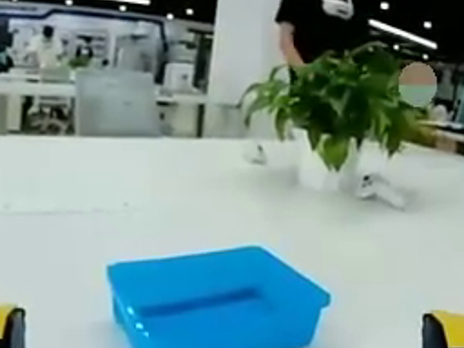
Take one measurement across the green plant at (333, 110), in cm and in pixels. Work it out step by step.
Physical size: about 22.4 cm
Edges: (320, 59), (346, 161)
Apparent size = sqrt((346 - 320)^2 + (161 - 59)^2) = 105 px
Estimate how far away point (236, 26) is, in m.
3.383
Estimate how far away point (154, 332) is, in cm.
29.9
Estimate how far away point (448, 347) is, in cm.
7.6
